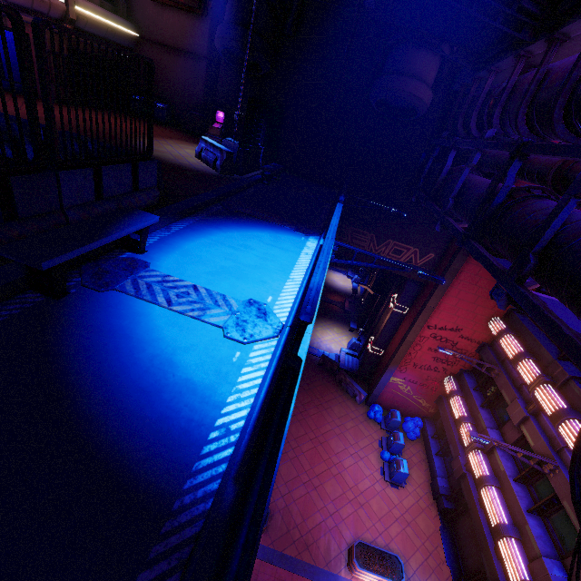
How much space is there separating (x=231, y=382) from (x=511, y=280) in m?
4.98

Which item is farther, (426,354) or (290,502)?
(426,354)

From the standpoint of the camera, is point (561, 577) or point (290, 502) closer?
point (561, 577)

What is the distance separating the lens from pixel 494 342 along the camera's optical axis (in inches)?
640

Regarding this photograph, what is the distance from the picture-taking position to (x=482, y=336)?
54.0 ft

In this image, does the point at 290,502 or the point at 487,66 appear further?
the point at 290,502

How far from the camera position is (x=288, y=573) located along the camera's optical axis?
1192 cm

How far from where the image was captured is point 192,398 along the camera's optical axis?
3.08 m

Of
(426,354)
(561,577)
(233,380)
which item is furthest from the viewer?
(426,354)

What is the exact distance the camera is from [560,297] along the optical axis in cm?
457

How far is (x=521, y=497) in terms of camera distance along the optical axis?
37.9 ft

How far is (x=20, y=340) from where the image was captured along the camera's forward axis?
3107mm

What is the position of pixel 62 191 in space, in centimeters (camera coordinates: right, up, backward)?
(-362, 157, -460)

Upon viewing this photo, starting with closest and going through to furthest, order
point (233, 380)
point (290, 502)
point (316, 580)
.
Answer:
point (233, 380), point (316, 580), point (290, 502)

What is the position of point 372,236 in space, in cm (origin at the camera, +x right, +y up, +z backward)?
(483, 318, -1709)

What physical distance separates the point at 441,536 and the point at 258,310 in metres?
17.6

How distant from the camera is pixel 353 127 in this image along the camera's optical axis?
15.1m

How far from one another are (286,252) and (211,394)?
4.34 m

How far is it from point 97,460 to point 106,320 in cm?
181

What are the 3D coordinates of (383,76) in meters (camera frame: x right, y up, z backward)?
(3.84, 8.81, -11.98)

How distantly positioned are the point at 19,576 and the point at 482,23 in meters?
13.0

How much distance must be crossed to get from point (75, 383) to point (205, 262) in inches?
121

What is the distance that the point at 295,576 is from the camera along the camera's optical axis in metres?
11.9
